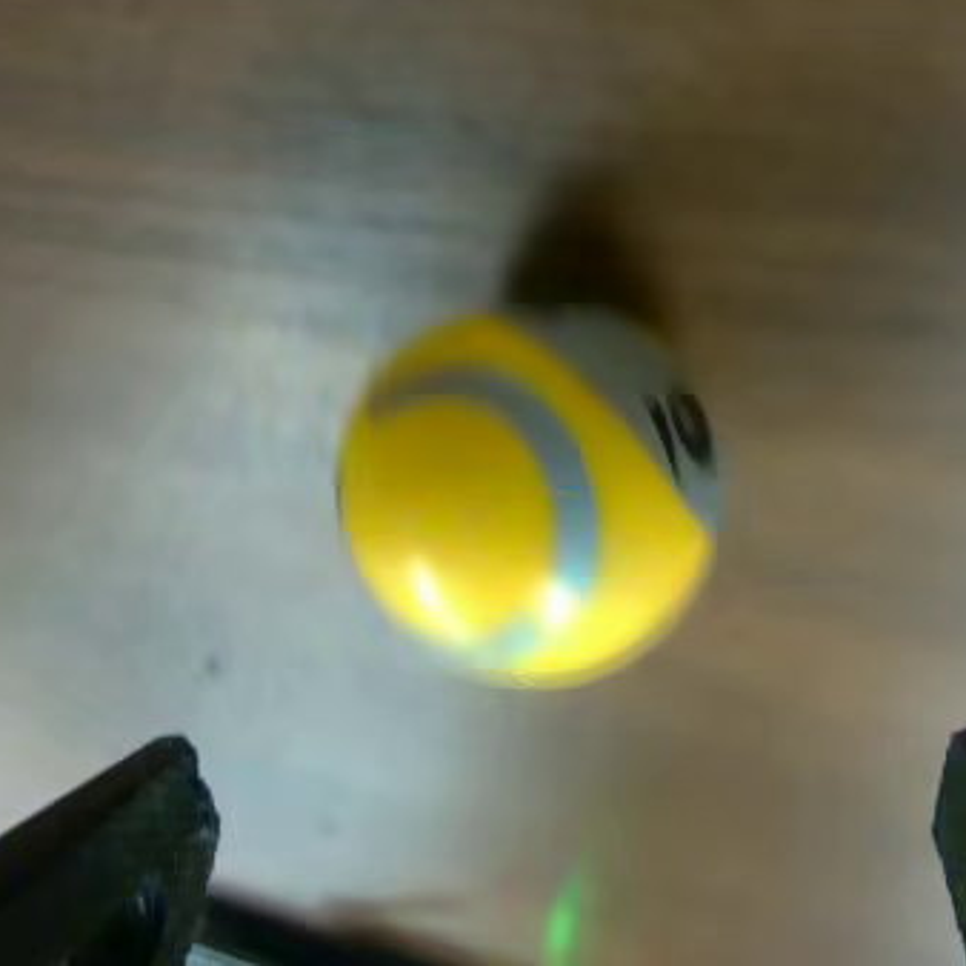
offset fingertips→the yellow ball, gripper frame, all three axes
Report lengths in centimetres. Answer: 0.6 cm to the left, 2.0 cm up and 3.6 cm forward, gripper frame.
